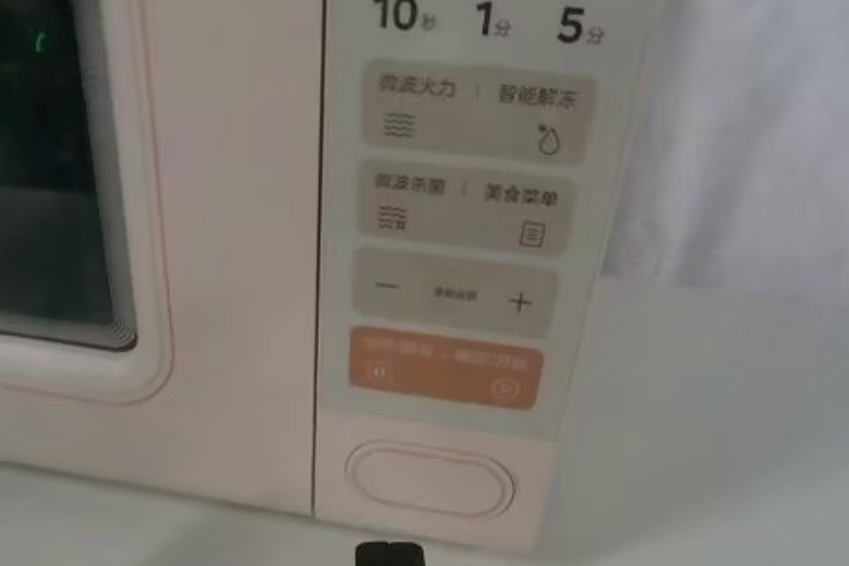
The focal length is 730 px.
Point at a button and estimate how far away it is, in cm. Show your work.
Position in the image: (428, 482)
Edges: (346, 464), (513, 495)
Apparent span = √((513 - 346)² + (495 - 464)²) = 170 px
True span ≈ 5.7 cm
Depth = focal length · true span / apparent span = 730 · 5.7 / 170 = 24.5 cm
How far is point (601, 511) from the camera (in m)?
0.296
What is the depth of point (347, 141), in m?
0.196
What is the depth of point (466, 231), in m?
0.201
